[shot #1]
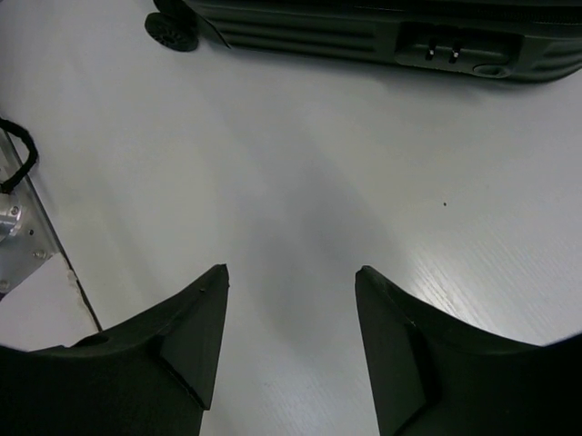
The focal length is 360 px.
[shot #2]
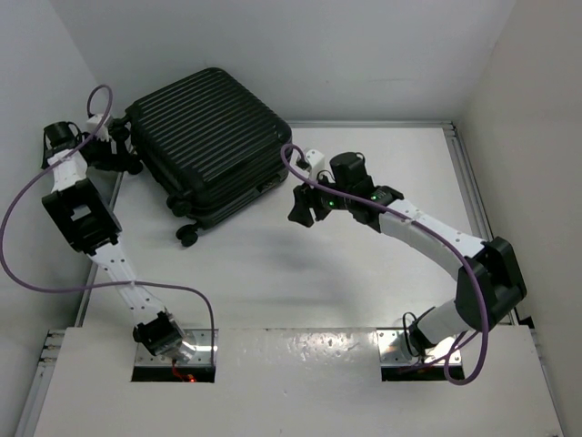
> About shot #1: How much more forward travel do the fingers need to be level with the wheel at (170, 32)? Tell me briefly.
Estimated 30.3 cm.
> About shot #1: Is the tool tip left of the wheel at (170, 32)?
no
